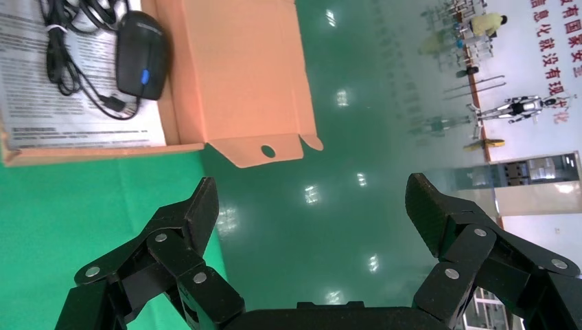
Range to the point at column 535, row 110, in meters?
Looks like 4.085m.
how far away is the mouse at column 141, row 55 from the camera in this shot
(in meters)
It's roughly 0.346m from the lens.
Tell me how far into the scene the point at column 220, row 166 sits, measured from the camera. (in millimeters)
Around 463mm.
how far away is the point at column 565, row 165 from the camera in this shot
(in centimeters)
About 398.7cm.
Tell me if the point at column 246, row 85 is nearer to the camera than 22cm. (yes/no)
No.
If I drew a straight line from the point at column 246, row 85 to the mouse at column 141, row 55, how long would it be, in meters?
0.134m
